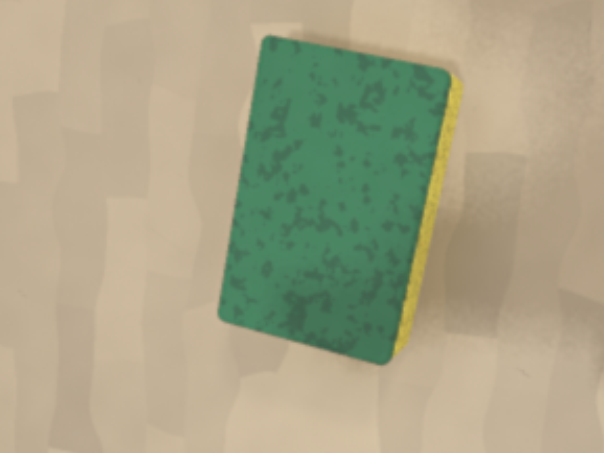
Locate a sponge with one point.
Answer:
(337, 197)

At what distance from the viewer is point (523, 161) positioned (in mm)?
220

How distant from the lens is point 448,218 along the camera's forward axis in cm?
22.9

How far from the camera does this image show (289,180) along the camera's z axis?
21.9 cm

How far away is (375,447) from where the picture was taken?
0.24 metres

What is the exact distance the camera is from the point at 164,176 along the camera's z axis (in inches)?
10.44

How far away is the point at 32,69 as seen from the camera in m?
0.28

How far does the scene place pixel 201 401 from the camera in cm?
26.7

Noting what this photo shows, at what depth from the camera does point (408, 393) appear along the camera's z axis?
0.782 ft
